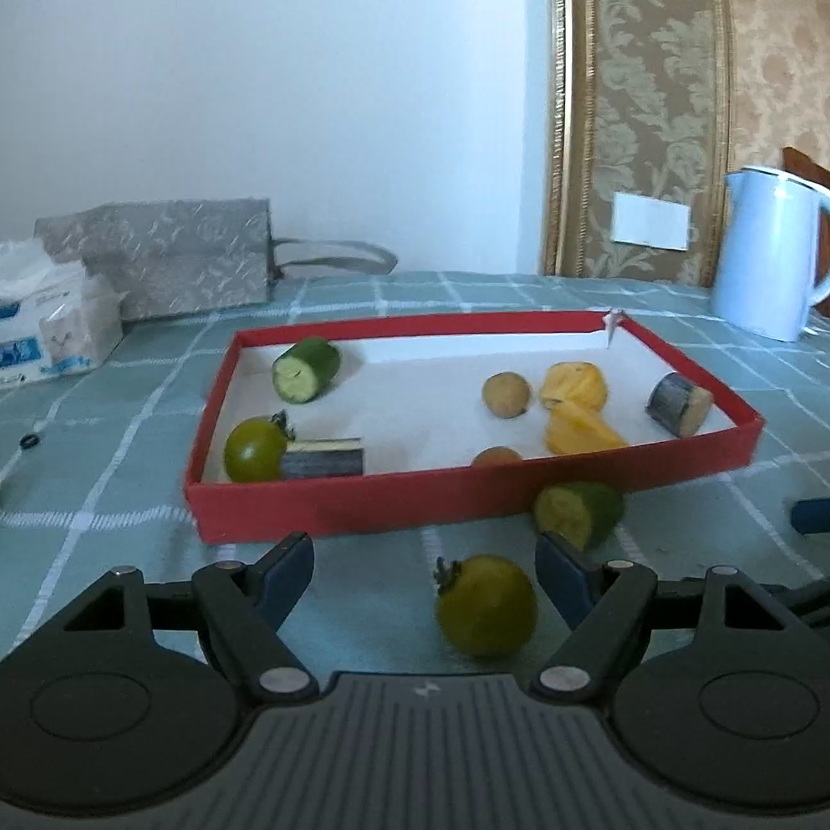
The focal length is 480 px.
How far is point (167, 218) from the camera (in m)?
0.418
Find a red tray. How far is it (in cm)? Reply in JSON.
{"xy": [367, 495], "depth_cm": 19.1}
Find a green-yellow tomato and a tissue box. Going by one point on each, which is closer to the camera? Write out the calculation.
Green-yellow tomato: at (486, 605), depth ≈ 13.7 cm
Tissue box: at (41, 332), depth ≈ 30.9 cm
Compare the depths: 13.7 < 30.9
Answer: green-yellow tomato
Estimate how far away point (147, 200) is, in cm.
64.0
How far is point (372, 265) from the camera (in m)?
0.622
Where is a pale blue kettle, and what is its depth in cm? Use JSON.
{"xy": [779, 253], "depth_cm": 48.0}
